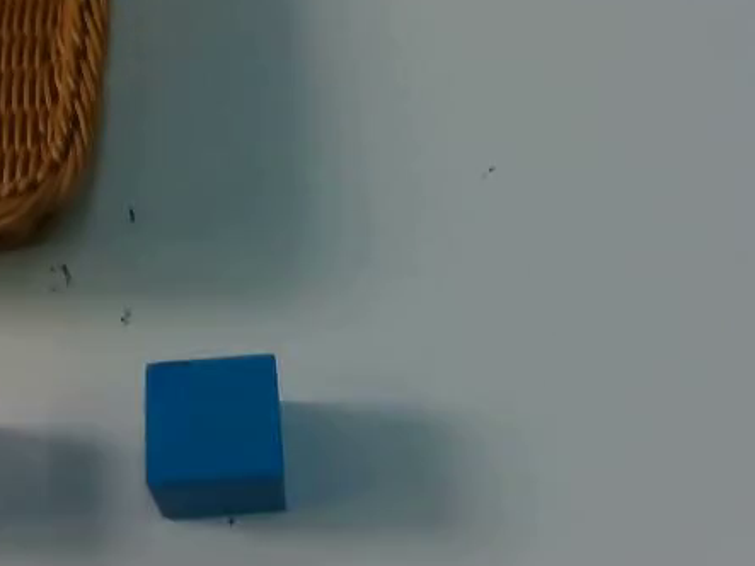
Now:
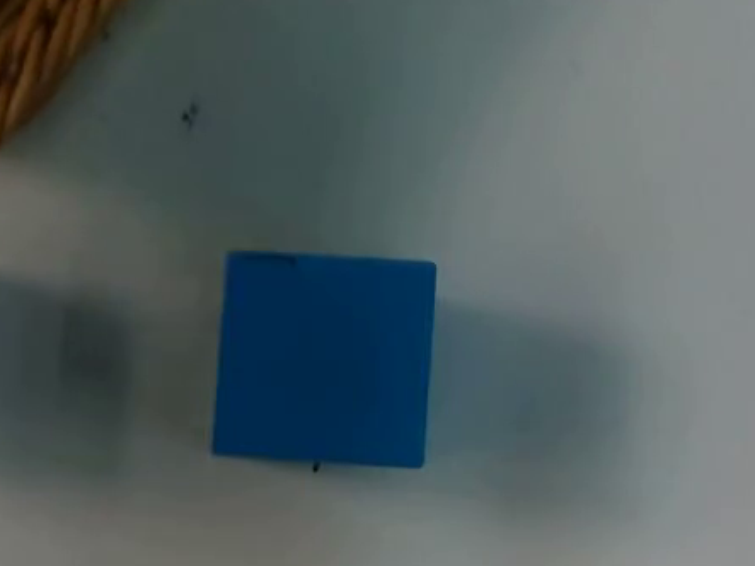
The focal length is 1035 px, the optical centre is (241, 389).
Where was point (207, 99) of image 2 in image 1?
[134, 305]
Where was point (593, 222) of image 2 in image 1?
[391, 345]
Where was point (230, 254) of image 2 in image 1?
[148, 367]
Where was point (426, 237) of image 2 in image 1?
[285, 367]
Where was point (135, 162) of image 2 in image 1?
[91, 347]
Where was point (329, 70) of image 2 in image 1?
[210, 279]
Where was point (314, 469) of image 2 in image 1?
[230, 524]
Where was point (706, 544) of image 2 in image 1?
[504, 538]
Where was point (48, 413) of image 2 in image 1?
[43, 512]
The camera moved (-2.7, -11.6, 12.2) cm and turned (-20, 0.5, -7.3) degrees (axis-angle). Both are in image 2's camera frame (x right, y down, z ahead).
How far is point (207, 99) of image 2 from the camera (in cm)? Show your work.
In image 1: (134, 305)
Lens distortion: small
Corrected for the turn = (134, 305) rotated by (20, -0.5, 7.3) degrees = (151, -101)
Shift in y = -101 − 99 = -200 px
Pixels from centre = -101 − 389 = -490 px
Depth = (focal length × move down − pixels from centre × move ahead) / shift = (1035 × (-11.6) − (-490) × 12.2) / (-200) = (-12006 − (-5978)) / (-200) = -6028 / (-200) = 30.1 cm
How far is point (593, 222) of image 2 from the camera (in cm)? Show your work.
In image 1: (391, 345)
Lens distortion: small
Corrected for the turn = (391, 345) rotated by (20, -0.5, 7.3) degrees = (422, -16)
Shift in y = -16 − 222 = -238 px
Pixels from centre = -16 − 389 = -405 px
Depth = (focal length × move down − pixels from centre × move ahead) / shift = (1035 × (-11.6) − (-405) × 12.2) / (-238) = (-12006 − (-4941)) / (-238) = -7065 / (-238) = 29.7 cm
